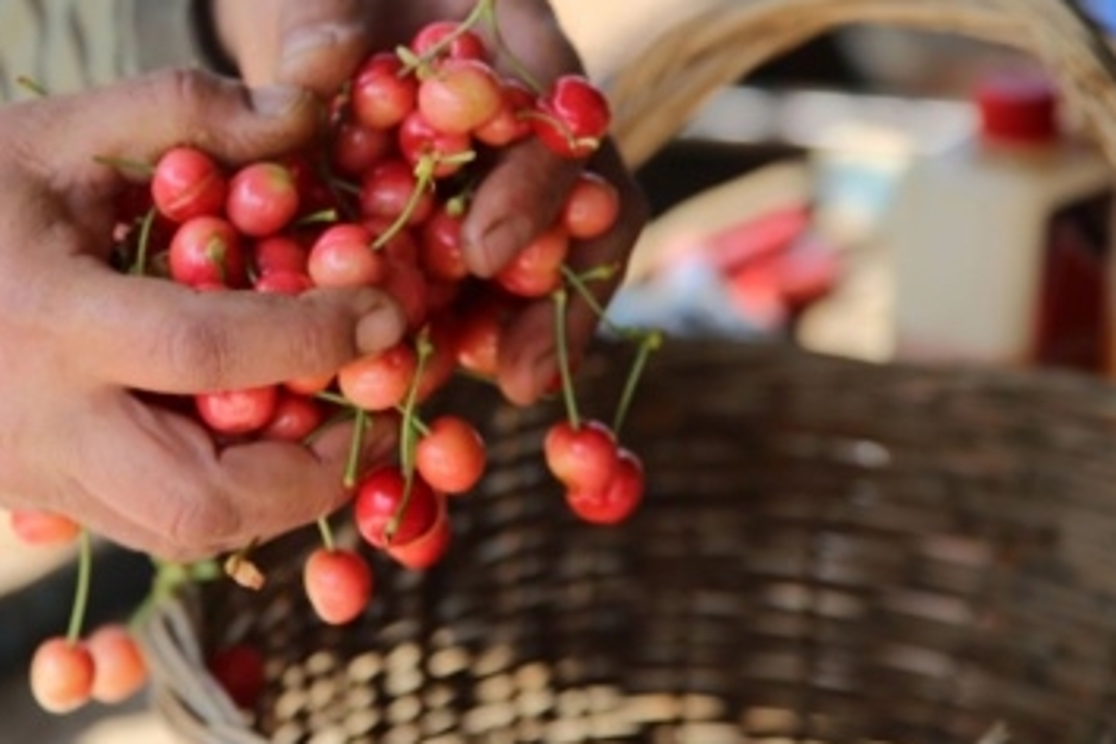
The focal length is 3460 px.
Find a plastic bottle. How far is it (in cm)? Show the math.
Position in the image: (1016, 244)
Opposite edges: (985, 80), (1041, 364)
Size in the image = √((1041 - 985)² + (364 - 80)²) = 289 px
Real size ≈ 15.0 cm
Depth = focal length · real size / size in the image = 3460 · 15.0 / 289 = 179.6 cm
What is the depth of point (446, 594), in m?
1.576
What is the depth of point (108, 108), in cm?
116.3
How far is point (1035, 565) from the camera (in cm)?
159.4
